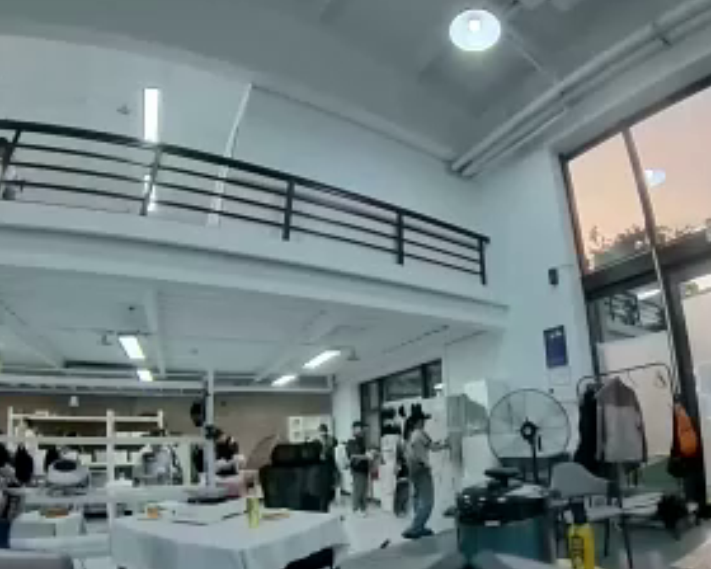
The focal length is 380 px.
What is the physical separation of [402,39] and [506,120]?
5.494 feet

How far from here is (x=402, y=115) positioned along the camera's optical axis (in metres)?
5.13

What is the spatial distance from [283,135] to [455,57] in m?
2.45

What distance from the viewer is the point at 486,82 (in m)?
5.05

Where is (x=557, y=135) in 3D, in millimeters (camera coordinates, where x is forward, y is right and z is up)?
(4282, 2343, 1944)

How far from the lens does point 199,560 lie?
130.4cm

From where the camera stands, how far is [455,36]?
12.368 feet

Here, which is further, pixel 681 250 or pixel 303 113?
pixel 303 113

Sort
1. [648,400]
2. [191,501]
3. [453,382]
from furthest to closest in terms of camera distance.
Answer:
[453,382] → [648,400] → [191,501]

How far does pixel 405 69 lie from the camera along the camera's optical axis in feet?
16.82

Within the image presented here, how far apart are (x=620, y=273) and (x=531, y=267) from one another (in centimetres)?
110.6

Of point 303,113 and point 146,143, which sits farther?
point 303,113

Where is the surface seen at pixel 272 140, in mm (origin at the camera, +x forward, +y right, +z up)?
(4354, -924, 1555)

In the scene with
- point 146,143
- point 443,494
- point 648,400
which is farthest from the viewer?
point 443,494

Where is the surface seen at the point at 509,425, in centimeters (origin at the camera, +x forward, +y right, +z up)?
(383.8, 167.2, -156.0)

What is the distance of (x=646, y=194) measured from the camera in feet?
11.16

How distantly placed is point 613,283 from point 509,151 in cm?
225.8

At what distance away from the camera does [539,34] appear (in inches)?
157.38

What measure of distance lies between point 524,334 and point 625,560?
2817mm

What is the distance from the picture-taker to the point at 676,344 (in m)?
2.75

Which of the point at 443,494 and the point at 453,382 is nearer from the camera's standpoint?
the point at 443,494

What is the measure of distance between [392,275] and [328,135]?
1.95 meters

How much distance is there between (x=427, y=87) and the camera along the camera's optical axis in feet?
17.54
